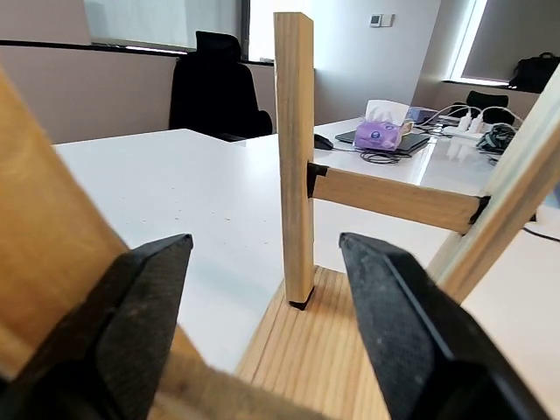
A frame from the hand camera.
Tell me the depth offset from the point at (307, 179) to the point at (164, 202). Measure in cm. Roughly is fine.
23 centimetres
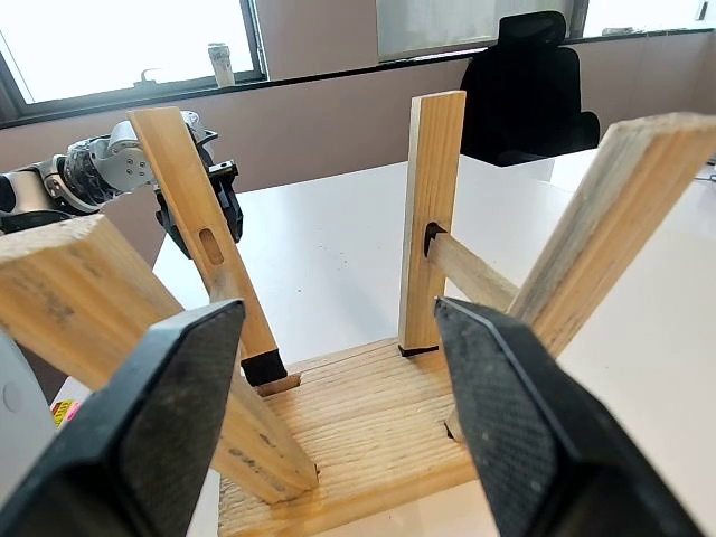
Tell me the depth offset from the point at (441, 113) to the point at (53, 104). Measure in cm. Roughly is fine.
96 centimetres
